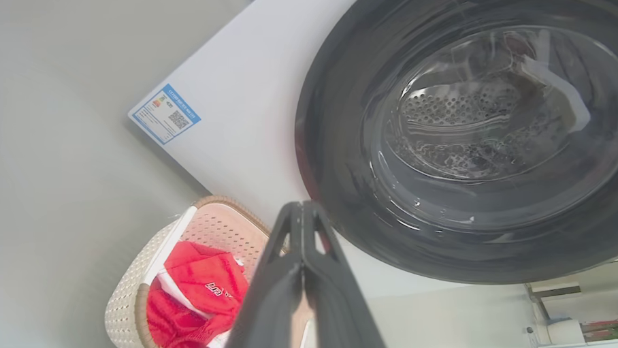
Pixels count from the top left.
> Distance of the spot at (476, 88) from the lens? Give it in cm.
40.4
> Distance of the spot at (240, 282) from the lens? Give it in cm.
54.0
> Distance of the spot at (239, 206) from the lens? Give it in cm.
49.4
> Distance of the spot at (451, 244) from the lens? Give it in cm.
46.4
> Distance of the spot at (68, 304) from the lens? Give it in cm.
41.3
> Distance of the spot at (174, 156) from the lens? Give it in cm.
58.3
